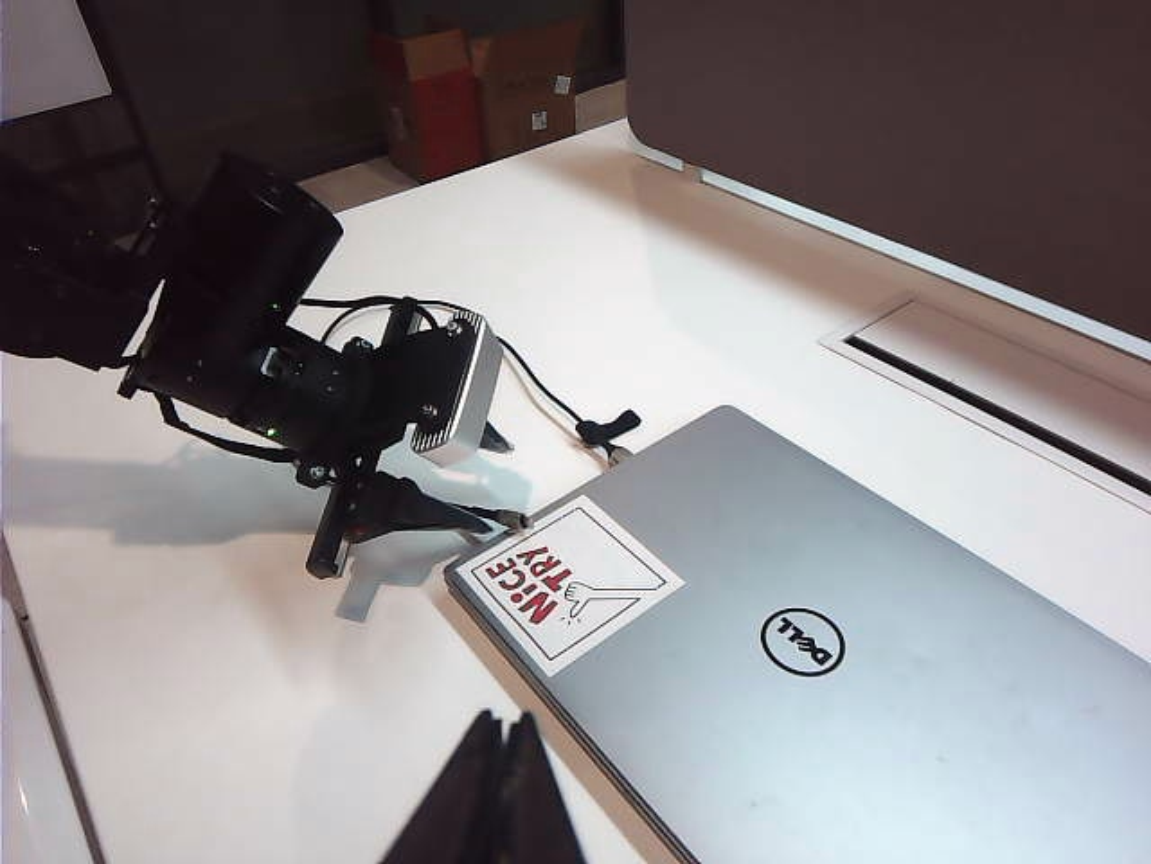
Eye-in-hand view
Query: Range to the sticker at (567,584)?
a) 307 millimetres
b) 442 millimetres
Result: b
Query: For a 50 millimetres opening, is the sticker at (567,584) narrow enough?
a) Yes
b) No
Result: b
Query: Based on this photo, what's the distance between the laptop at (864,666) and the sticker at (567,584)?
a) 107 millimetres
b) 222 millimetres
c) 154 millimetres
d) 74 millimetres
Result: c
